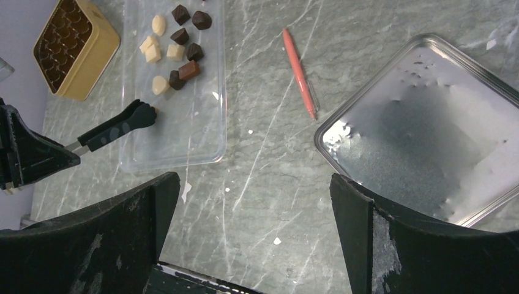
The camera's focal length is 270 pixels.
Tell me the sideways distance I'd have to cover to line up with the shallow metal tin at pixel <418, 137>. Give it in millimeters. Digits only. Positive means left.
-180
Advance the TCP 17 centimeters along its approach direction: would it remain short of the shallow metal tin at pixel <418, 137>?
nope
